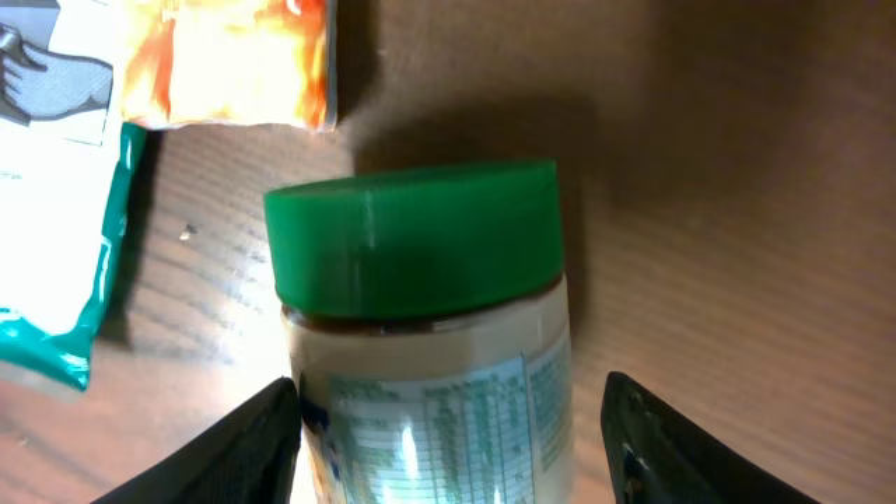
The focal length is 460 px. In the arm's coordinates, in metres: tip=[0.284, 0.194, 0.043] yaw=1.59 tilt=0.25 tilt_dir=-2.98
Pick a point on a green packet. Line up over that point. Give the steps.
Green packet: at (58, 251)
Going straight down, the gripper lands at: (442, 416)
Error right in the image ≈ -0.118 m
Error up in the image ≈ 0.026 m
Image right, in the arm's axes = (cos(yaw), sin(yaw)) = (cos(1.59), sin(1.59)) = (-0.019, 1.000)
Image up, in the arm's axes = (-sin(yaw), cos(yaw)) = (-1.000, -0.019)
Move = error right × image right + error up × image up = -0.118 × (-0.019, 1.000) + 0.026 × (-1.000, -0.019) = (-0.024, -0.118) m
Target = tip + move = (0.284, 0.194) + (-0.024, -0.118) = (0.260, 0.076) m
Distance to move = √((-0.024)² + (-0.118)²) = 0.120 m
Lined up already (within 0.02 m)? 0.120 ≥ 0.02, so no
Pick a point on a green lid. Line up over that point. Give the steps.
Green lid: at (427, 242)
Going straight down, the gripper lands at: (442, 416)
Error right in the image ≈ -0.002 m
Error up in the image ≈ 0.039 m
Image right, in the arm's axes = (cos(yaw), sin(yaw)) = (cos(1.59), sin(1.59)) = (-0.019, 1.000)
Image up, in the arm's axes = (-sin(yaw), cos(yaw)) = (-1.000, -0.019)
Move = error right × image right + error up × image up = -0.002 × (-0.019, 1.000) + 0.039 × (-1.000, -0.019) = (-0.039, -0.003) m
Target = tip + move = (0.284, 0.194) + (-0.039, -0.003) = (0.245, 0.191) m
Distance to move = √((-0.039)² + (-0.003)²) = 0.039 m
Lined up already (within 0.02 m)? 0.039 ≥ 0.02, so no
